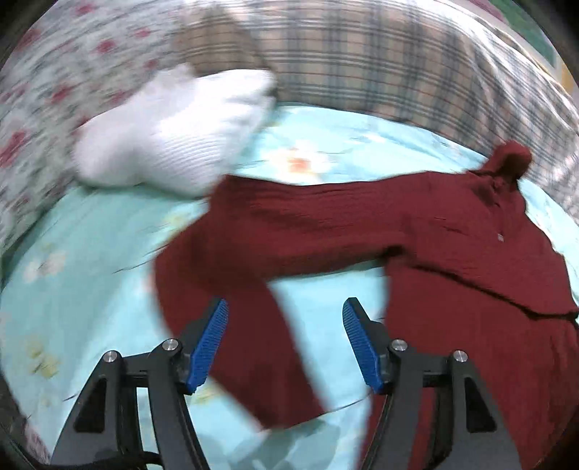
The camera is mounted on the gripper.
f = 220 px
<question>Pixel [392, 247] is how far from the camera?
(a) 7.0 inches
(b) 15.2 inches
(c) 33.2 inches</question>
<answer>a</answer>
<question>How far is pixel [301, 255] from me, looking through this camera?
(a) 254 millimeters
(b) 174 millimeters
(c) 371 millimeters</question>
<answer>b</answer>
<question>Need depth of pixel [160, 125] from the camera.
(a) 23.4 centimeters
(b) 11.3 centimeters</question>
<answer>a</answer>
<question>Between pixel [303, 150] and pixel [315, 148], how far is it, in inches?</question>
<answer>0.7 inches.</answer>
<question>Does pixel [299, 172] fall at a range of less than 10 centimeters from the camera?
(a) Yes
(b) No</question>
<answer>b</answer>
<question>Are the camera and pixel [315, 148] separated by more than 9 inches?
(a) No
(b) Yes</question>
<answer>b</answer>
